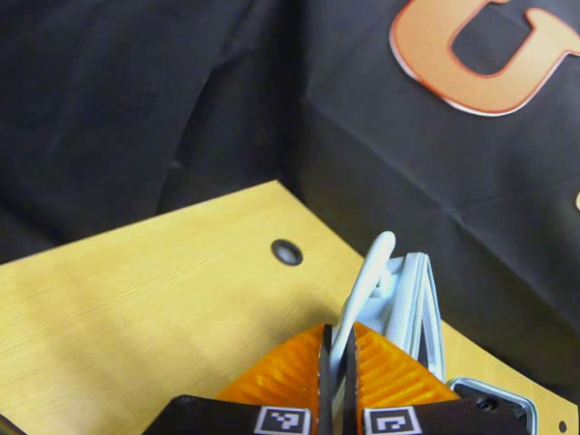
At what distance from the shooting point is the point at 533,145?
33.5 centimetres

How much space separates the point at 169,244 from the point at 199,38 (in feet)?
1.280

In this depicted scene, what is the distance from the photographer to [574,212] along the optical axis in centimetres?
32.1

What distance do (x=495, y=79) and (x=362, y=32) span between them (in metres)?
0.232

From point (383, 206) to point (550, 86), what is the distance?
35.9 cm

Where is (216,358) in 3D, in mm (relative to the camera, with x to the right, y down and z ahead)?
(-78, 156, 268)

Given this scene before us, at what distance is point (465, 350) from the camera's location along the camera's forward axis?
1.451 feet

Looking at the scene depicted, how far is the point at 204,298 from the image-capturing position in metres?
0.318

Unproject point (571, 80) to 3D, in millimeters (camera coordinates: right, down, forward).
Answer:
(414, -230, 267)

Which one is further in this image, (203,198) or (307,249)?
(203,198)

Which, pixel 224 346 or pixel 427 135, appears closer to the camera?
pixel 224 346

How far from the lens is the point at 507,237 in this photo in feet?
1.294

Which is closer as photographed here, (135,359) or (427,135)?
(135,359)

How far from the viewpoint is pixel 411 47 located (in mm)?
379

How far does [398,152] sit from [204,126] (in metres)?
0.396

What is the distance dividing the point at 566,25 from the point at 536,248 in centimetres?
43.4

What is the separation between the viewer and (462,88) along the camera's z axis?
364 millimetres

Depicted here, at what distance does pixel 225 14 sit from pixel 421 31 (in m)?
0.335

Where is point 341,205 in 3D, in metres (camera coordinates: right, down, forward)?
(0.090, -0.023, 0.529)

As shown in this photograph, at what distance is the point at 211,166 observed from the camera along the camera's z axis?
0.655 metres

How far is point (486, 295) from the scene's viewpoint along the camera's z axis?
441mm

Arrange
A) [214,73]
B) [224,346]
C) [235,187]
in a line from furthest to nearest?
[235,187] → [214,73] → [224,346]

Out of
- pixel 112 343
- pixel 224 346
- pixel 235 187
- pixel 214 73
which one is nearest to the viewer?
pixel 112 343
